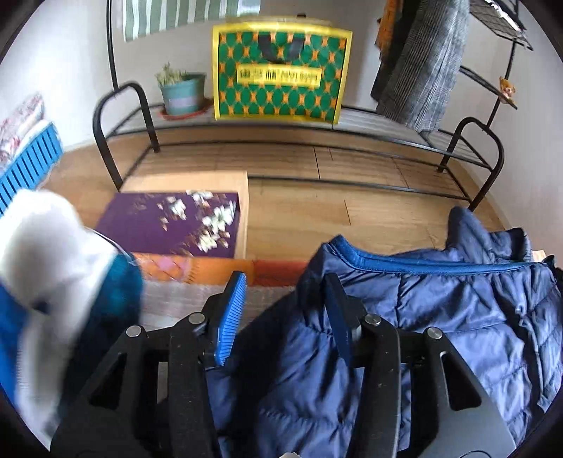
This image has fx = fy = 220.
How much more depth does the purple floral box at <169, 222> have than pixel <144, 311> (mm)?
224 mm
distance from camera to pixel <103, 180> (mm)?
678 mm
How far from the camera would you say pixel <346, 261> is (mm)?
128 mm
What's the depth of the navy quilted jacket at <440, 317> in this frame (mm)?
121 mm
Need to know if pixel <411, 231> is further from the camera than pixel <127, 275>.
yes
